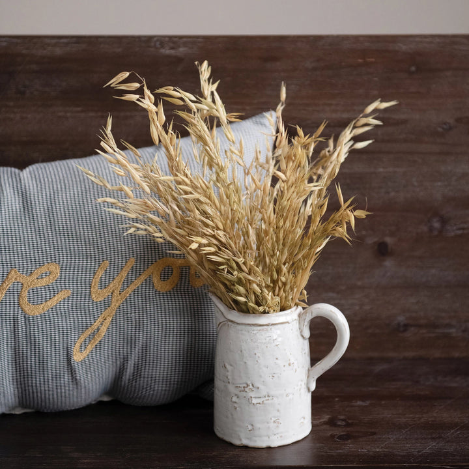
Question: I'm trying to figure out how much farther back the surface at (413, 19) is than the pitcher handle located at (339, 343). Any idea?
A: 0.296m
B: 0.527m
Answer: A

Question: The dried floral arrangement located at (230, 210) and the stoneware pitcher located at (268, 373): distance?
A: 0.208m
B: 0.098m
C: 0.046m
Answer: A

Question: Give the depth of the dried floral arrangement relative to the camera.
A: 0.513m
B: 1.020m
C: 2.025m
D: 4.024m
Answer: B

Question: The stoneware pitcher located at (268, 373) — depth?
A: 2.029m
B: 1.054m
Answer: B

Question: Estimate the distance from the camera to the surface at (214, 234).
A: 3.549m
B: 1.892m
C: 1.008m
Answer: C

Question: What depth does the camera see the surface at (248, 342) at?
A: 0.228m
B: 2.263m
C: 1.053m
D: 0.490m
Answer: C

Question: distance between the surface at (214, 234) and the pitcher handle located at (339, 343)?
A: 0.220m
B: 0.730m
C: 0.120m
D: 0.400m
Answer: A

